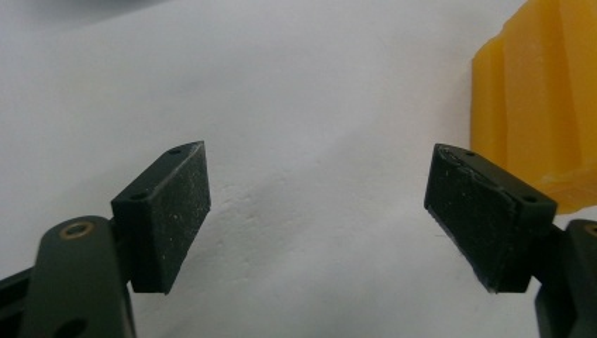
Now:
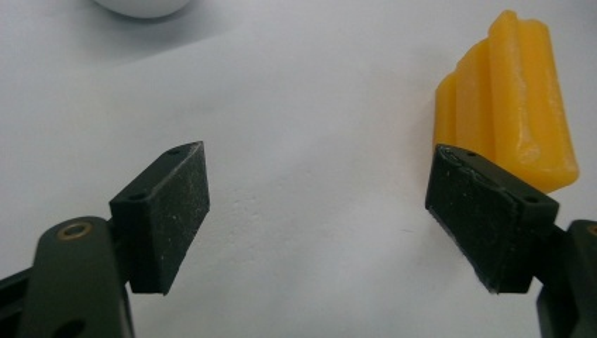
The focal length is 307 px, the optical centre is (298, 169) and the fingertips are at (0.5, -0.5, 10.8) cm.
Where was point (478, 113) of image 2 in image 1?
[543, 84]
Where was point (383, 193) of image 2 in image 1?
[411, 188]
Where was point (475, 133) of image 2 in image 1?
[539, 111]
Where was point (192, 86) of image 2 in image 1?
[175, 56]
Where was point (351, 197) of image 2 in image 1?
[371, 194]
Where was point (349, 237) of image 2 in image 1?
[370, 244]
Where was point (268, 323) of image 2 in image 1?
out of view
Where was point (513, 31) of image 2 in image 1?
out of view
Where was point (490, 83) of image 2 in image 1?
[562, 44]
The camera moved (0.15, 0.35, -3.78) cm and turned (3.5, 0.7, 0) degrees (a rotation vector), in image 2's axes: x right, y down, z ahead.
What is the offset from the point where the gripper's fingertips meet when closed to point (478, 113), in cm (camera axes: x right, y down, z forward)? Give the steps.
In image 1: (543, 84)
Lens distortion: small
With the camera's turn undone = (543, 84) rotated by (-3.5, -0.7, 0) degrees = (533, 105)
Parallax in x = 533 − 478 = 55 px
Pixels from centre = 533 − 298 = 235 px
Depth = (focal length × move right − pixels from centre × move ahead) ÷ parallax = (307 × 0.15 − 235 × (-3.78)) ÷ 55 = (46.05 − (-888.3)) ÷ 55 = 934.35 ÷ 55 = 17.0 cm
Right of the camera = (x − centre x) × depth ÷ focal length = (478 − 298) × 17.0 ÷ 307 = 10.0 cm
Down from the camera = (y − centre y) × depth ÷ focal length = (113 − 169) × 17.0 ÷ 307 = -3.1 cm
From the fingertips = (right, down, depth) − fingertips = (10.0, -3.1, 17.0) − (0.5, -0.5, 10.8) = (9.5, -2.6, 6.2) cm
Would the fingertips close on that exact spot? no
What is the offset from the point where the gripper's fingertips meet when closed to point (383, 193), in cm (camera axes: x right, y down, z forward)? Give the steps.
In image 1: (411, 188)
Lens distortion: small
With the camera's turn undone = (411, 188) rotated by (-3.5, -0.7, 0) degrees = (407, 207)
Parallax in x = 407 − 383 = 24 px
Pixels from centre = 407 − 298 = 109 px
Depth = (focal length × move right − pixels from centre × move ahead) ÷ parallax = (307 × 0.15 − 109 × (-3.78)) ÷ 24 = (46.05 − (-412.02)) ÷ 24 = 458.07 ÷ 24 = 19.1 cm
Right of the camera = (x − centre x) × depth ÷ focal length = (383 − 298) × 19.1 ÷ 307 = 5.3 cm
Down from the camera = (y − centre y) × depth ÷ focal length = (193 − 169) × 19.1 ÷ 307 = 1.5 cm
From the fingertips = (right, down, depth) − fingertips = (5.3, 1.5, 19.1) − (0.5, -0.5, 10.8) = (4.8, 2.0, 8.3) cm
Would the fingertips close on that exact spot? no
